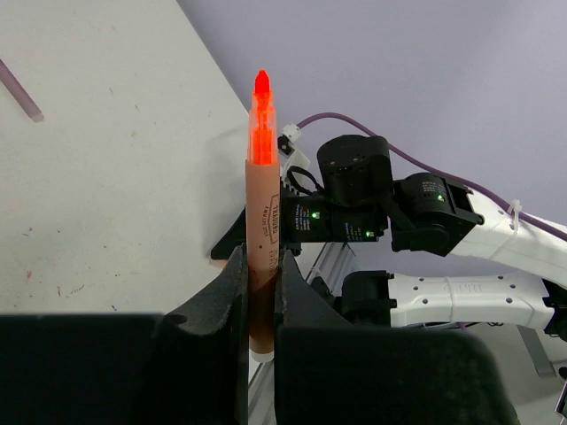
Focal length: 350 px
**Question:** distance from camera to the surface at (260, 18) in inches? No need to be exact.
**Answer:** 27

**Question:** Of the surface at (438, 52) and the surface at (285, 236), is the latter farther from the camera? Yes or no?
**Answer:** No.

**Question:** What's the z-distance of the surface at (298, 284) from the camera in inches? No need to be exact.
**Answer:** 4

